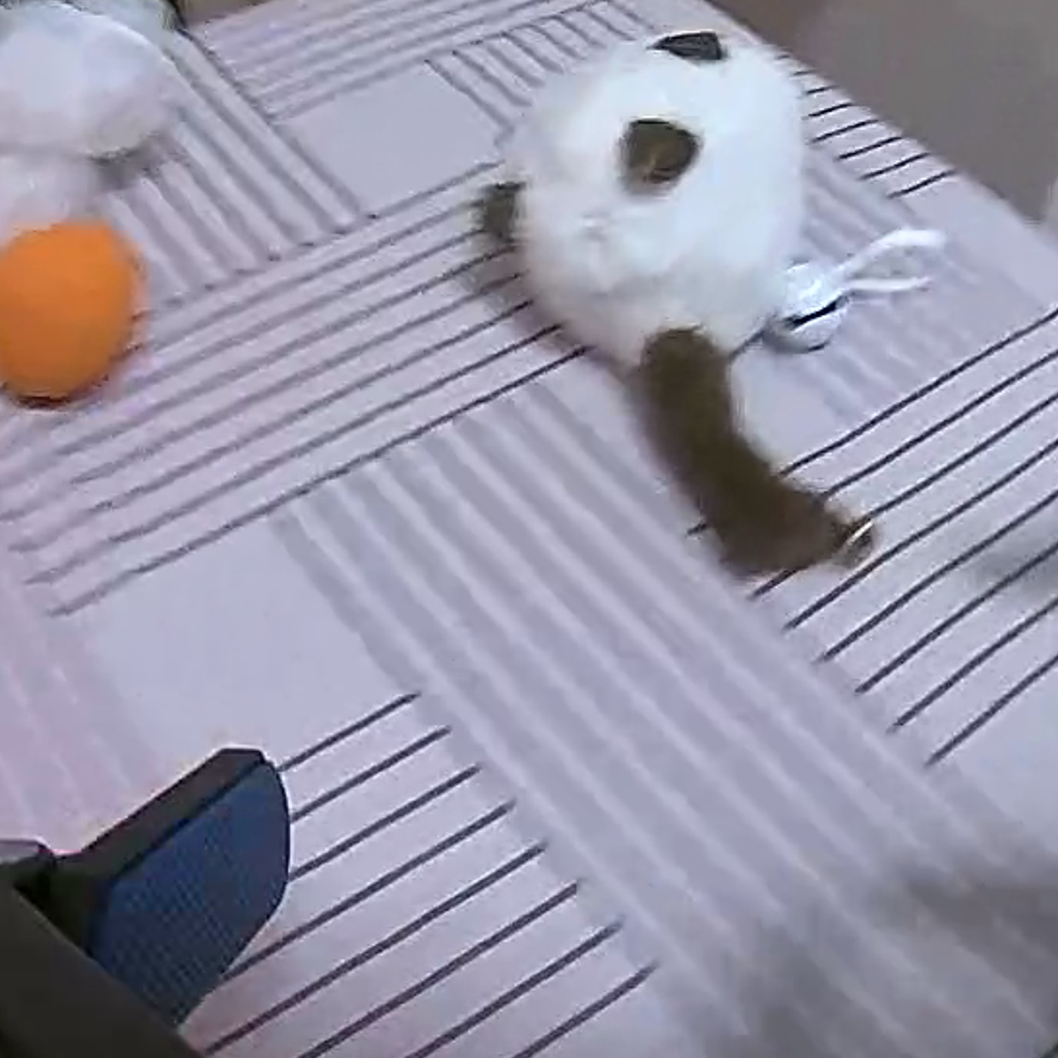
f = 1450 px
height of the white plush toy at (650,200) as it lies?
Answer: Approximately 7 centimetres.
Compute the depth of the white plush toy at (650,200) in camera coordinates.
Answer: Approximately 31 centimetres.
